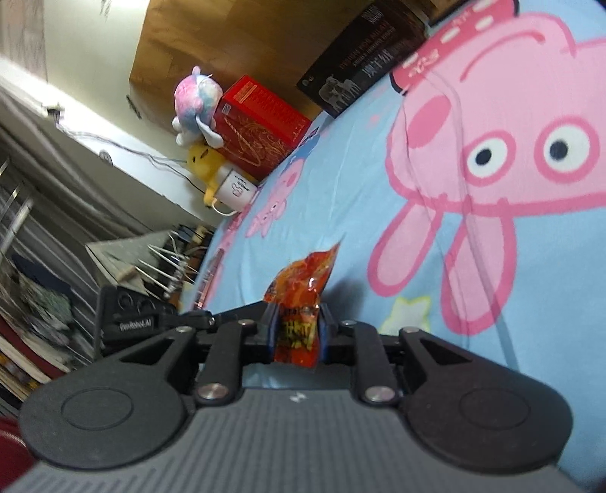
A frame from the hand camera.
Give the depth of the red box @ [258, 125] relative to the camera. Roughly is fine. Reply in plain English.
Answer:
The red box @ [258, 125] sits about 56 centimeters away.
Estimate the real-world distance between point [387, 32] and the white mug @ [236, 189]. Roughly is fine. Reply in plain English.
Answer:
Close to 50 centimeters.
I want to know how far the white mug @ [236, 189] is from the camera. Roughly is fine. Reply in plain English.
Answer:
Around 67 centimeters.
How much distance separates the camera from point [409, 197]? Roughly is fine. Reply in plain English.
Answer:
Maybe 15 centimeters.
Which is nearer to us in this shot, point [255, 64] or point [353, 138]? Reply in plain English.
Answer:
It's point [353, 138].
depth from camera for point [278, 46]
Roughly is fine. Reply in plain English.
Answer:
It's roughly 50 centimeters from the lens.
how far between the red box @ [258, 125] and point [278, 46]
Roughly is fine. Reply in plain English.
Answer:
About 19 centimeters apart.
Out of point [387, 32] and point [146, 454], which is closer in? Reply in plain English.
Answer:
Point [146, 454], I think.
